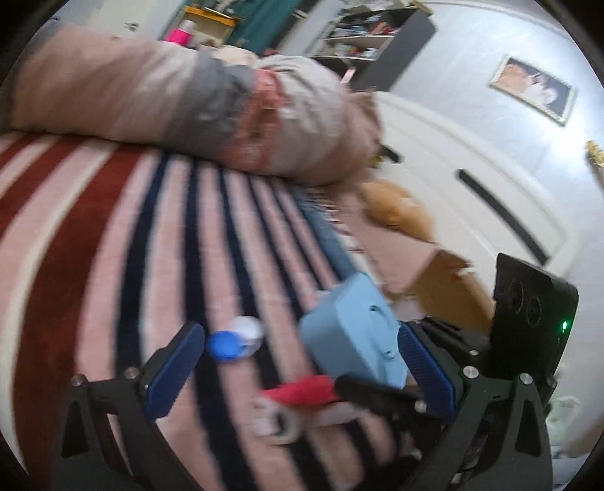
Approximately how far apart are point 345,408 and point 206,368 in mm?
146

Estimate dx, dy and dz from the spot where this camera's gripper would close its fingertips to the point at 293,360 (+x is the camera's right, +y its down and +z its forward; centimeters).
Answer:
(-0.9, 8.4, 11.4)

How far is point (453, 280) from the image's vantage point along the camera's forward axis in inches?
9.89

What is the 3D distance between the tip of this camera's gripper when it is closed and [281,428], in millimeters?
131

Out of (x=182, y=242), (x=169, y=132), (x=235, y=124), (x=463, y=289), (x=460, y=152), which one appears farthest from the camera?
(x=460, y=152)

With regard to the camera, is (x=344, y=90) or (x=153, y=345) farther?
(x=344, y=90)

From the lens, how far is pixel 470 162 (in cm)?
73.1

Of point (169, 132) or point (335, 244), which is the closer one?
point (169, 132)

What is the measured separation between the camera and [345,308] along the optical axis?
128 millimetres

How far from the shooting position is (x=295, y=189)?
2.202 ft

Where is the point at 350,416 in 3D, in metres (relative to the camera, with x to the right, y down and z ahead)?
(0.052, 0.171, 0.199)

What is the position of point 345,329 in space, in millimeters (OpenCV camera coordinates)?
(23, 39, 115)

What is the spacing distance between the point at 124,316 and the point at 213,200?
0.918 feet

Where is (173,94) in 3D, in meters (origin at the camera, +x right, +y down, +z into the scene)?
(-0.244, -0.309, 0.312)

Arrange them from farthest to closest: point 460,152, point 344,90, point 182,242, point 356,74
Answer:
1. point 356,74
2. point 460,152
3. point 344,90
4. point 182,242

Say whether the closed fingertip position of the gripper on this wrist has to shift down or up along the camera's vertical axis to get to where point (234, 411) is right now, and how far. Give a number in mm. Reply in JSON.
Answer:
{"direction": "down", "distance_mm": 103}

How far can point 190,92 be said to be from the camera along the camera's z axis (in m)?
0.33

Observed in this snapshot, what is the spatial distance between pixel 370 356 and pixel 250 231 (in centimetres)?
31.1

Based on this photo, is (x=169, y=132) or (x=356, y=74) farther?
(x=356, y=74)

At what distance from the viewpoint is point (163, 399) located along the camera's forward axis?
61mm

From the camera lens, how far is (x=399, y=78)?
1210 mm

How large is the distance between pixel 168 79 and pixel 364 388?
535 millimetres

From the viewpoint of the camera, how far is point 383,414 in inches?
4.10

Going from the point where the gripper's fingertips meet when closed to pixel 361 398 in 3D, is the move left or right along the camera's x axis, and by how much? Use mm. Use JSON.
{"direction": "right", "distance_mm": 35}

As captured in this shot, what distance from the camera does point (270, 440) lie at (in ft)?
0.52

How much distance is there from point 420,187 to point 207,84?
3.004 ft

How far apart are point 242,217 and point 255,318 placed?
0.688ft
